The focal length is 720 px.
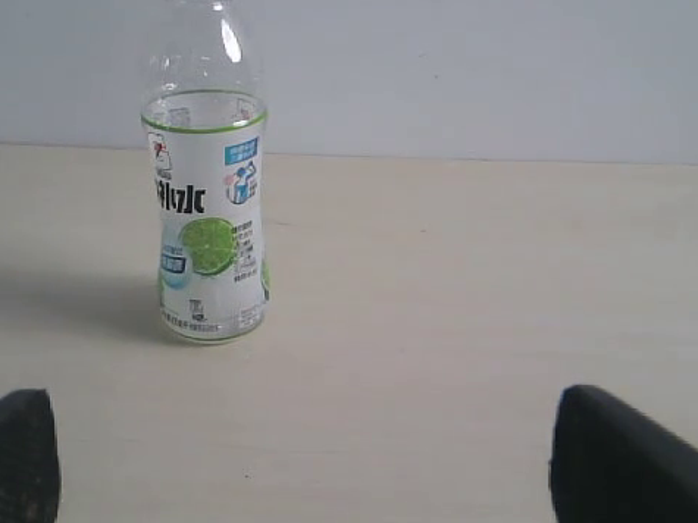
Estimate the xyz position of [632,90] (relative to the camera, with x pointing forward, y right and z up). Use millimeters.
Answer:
(668, 253, 154)

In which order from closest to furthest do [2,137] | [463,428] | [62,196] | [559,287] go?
[463,428], [559,287], [62,196], [2,137]

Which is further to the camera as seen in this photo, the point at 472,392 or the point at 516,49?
the point at 516,49

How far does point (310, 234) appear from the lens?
56.9 cm

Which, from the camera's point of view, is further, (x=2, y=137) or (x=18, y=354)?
(x=2, y=137)

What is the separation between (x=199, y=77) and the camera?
0.367m

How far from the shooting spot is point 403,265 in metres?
0.534

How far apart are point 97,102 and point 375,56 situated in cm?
26.5

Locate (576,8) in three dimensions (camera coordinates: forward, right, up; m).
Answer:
(0.626, 0.192, 0.215)

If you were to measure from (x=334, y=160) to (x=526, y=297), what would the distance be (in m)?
0.263

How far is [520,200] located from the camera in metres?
0.635

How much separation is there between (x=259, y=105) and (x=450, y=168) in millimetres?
332

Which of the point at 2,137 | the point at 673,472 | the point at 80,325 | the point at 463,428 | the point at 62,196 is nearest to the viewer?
the point at 673,472

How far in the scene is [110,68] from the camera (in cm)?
65.3

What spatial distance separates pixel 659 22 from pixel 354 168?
0.935ft

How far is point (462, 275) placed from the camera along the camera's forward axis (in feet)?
1.723

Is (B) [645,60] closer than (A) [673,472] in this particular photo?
No

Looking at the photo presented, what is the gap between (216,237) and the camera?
40.8 centimetres

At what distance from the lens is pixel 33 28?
0.632 meters

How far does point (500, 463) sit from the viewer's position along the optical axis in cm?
37.5

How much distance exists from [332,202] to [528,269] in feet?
0.573

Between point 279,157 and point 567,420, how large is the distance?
2.006ft

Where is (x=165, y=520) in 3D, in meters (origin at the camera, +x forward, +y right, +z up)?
(0.334, -0.085, -0.119)
